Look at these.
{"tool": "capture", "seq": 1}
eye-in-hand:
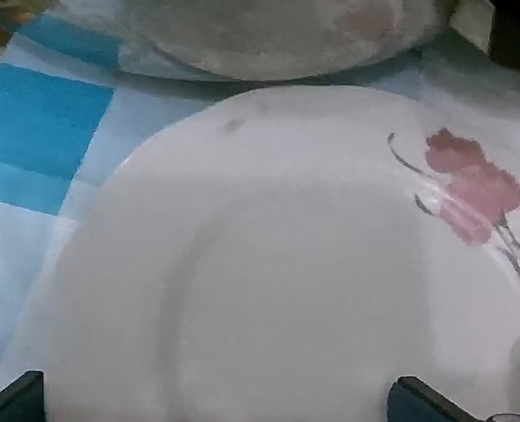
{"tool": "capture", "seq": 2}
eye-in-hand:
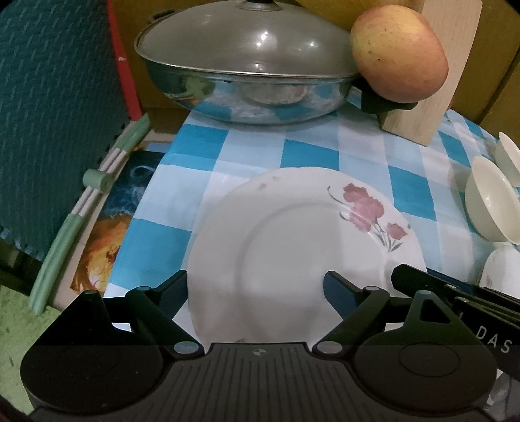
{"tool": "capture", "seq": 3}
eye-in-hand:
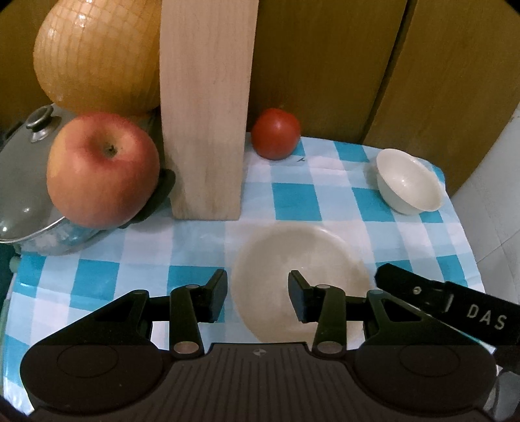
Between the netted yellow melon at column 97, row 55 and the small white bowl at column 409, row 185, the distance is 405 millimeters.
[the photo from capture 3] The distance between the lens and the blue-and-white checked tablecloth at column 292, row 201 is 283 millimeters.
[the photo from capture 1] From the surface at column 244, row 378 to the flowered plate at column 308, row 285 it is 33 millimeters.
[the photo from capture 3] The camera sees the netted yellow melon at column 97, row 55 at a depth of 119 millimeters.
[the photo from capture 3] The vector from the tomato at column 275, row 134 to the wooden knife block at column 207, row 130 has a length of 122 millimeters.
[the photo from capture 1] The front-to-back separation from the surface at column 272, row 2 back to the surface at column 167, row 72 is 43 millimeters.
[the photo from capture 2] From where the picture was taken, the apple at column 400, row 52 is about 106 millimeters away.
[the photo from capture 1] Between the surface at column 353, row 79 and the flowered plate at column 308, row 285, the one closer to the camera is the flowered plate at column 308, row 285.
